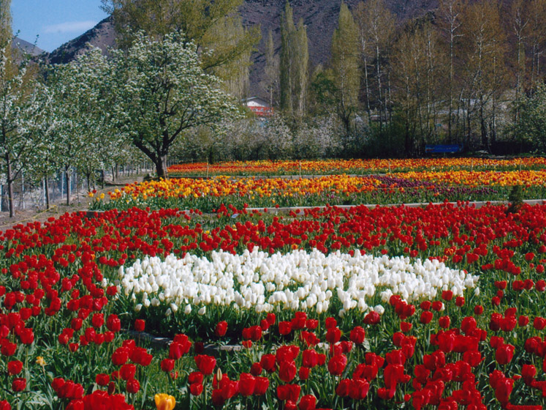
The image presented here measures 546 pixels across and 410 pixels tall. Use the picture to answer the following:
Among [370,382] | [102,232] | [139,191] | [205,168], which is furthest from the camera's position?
[205,168]

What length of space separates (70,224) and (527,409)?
611cm

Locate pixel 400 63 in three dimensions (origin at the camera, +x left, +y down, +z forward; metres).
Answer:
(-8.62, -9.53, 35.16)

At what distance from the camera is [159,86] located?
19.3m

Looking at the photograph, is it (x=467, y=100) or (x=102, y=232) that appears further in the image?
(x=467, y=100)

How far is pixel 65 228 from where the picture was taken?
6.64 meters

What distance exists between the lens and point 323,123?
39.1m

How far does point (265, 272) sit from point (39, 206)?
38.9ft

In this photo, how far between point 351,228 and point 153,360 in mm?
4056

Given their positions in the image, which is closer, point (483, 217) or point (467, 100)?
point (483, 217)

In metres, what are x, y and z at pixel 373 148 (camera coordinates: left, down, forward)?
(-6.44, -3.60, 33.59)

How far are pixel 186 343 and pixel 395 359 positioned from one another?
1.04 m

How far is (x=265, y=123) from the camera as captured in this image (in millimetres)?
39740

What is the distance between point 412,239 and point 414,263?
1.36 meters

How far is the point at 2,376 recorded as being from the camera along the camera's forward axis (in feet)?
9.86

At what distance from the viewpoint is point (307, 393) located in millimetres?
2626

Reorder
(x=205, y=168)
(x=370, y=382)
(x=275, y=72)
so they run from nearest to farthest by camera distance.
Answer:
(x=370, y=382) → (x=205, y=168) → (x=275, y=72)

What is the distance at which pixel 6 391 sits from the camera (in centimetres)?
278

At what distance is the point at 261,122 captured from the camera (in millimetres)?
41874

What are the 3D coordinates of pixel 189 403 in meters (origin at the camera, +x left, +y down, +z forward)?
(0.40, 0.96, 2.54)

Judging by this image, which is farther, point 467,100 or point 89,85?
point 467,100

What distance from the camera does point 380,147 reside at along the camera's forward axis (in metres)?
33.2

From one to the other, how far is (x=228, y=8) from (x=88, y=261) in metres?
24.9
